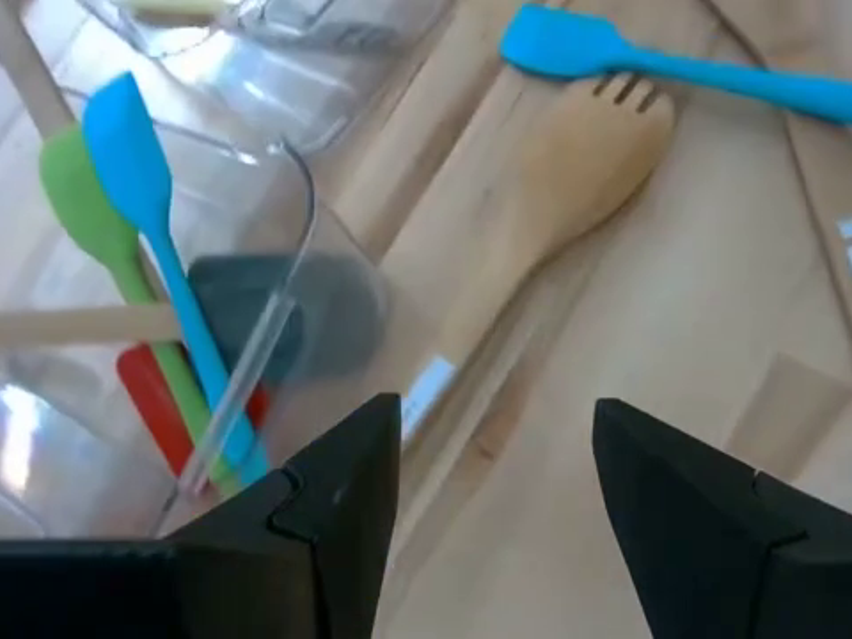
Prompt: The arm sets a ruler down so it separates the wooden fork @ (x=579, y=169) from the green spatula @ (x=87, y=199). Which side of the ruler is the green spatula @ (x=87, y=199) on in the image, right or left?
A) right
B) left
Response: B) left

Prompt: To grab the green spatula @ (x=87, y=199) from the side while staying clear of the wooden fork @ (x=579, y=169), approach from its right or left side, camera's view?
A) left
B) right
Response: A) left

